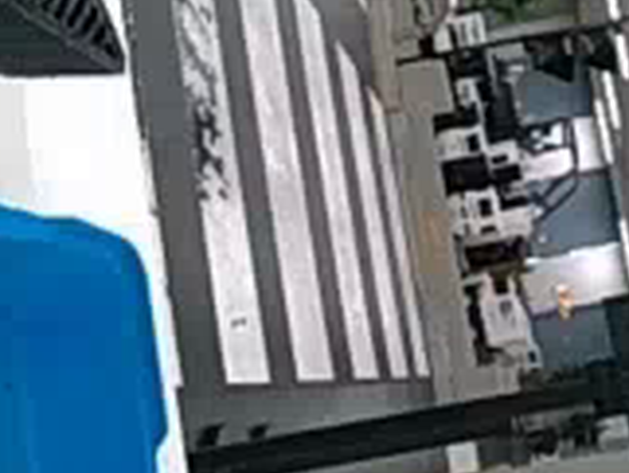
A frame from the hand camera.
Tell me how far into the scene the spot at (302, 154) sits, measured from the camera. [cm] Round it. Tell me briefly.
That's 424 cm.
From the spot at (419, 134), how far is the spot at (462, 150) (cm)? Round it. Tell me briefly.
That's roughly 41 cm.
What depth would a depth sensor at the camera report for the spot at (462, 150) (cm)? Round it. Tell me briefly.
The depth is 723 cm.
Range to the spot at (576, 232) (cm)? Round it. Tell me briefly.
It's 693 cm away.
What's the range from the camera to the spot at (419, 134) (cm)? Round it. Tell me briefly.
I'd estimate 713 cm.
